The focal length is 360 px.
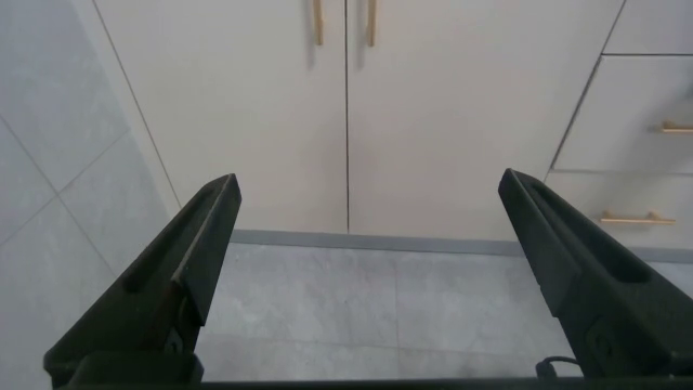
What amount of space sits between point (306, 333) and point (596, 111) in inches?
29.84

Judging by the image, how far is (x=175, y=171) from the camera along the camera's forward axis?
0.79 m

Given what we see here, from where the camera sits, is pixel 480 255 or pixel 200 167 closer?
pixel 200 167

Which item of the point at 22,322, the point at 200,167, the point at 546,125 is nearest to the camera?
the point at 22,322

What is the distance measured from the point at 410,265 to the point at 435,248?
0.09 metres

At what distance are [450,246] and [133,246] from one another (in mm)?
784

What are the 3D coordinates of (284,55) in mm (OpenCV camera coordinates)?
(-104, -250, 608)

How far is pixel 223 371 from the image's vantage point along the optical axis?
29.86 inches

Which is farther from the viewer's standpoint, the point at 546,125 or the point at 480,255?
the point at 480,255

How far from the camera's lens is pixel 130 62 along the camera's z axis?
625 millimetres

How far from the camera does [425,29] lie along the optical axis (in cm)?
56.7

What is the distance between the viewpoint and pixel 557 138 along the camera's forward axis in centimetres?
68.3

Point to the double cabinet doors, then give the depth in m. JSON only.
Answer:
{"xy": [347, 108], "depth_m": 0.669}

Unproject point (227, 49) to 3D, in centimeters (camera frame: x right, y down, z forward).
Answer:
(-20.1, -26.1, 60.5)

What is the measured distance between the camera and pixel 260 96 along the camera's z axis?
0.66 m

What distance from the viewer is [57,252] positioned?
1.835ft

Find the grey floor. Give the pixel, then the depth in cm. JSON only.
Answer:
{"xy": [324, 303], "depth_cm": 88.4}

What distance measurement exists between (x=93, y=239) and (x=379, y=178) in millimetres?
567

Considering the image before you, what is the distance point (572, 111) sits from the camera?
644 mm
